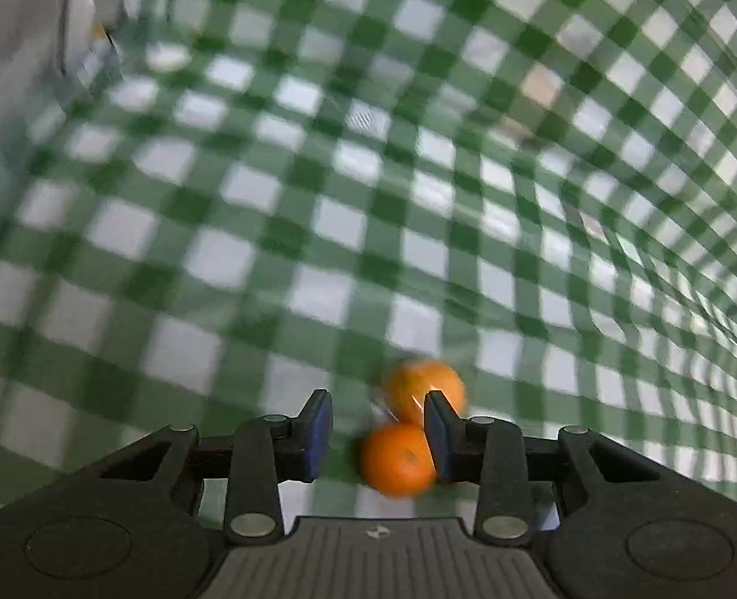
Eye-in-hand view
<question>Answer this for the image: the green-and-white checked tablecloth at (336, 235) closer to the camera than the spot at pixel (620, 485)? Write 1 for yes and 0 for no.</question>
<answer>0</answer>
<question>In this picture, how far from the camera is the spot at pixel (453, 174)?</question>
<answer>Measured from the camera, the spot at pixel (453, 174) is 0.336m away.</answer>
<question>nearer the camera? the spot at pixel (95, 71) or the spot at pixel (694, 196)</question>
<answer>Looking at the spot at pixel (95, 71) and the spot at pixel (694, 196), the camera sits closer to the spot at pixel (95, 71).</answer>
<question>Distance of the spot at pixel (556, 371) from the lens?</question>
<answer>The spot at pixel (556, 371) lies at roughly 0.285m from the camera.</answer>
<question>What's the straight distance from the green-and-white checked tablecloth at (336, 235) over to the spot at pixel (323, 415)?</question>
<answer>Taking depth into account, the green-and-white checked tablecloth at (336, 235) and the spot at pixel (323, 415) are 0.160m apart.</answer>
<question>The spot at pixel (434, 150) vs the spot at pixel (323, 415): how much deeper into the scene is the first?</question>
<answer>The camera's distance to the spot at pixel (434, 150) is greater than its distance to the spot at pixel (323, 415) by 0.220m.</answer>
